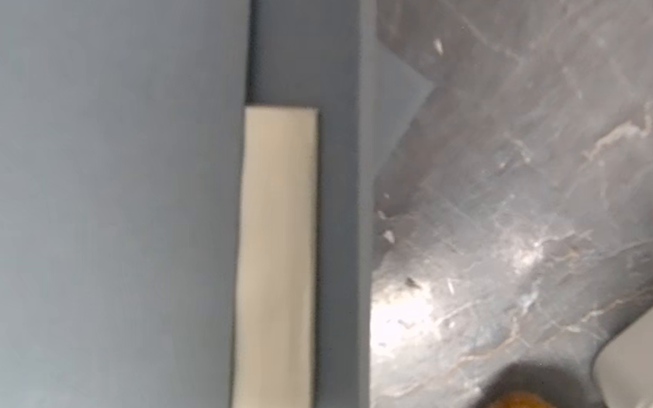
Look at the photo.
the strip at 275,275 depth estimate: 11.5 centimetres
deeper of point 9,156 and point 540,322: Point 540,322
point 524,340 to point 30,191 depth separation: 2.3 centimetres
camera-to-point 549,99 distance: 11.5 centimetres
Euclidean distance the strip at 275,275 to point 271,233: 0.9 centimetres
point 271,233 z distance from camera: 11.3 centimetres
